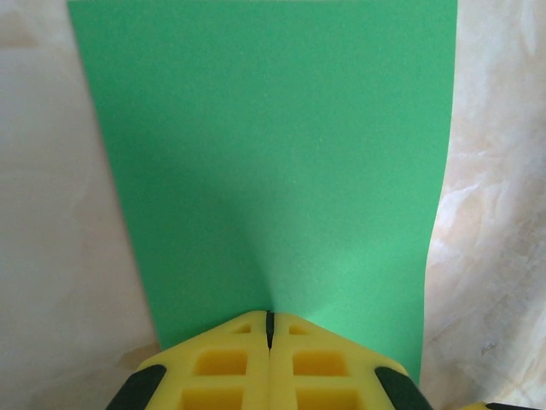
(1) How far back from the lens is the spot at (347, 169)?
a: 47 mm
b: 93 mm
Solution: b: 93 mm
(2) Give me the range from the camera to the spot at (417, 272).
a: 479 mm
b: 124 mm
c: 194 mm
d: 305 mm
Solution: b: 124 mm
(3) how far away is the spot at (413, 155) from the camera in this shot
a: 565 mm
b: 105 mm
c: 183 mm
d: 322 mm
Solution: b: 105 mm
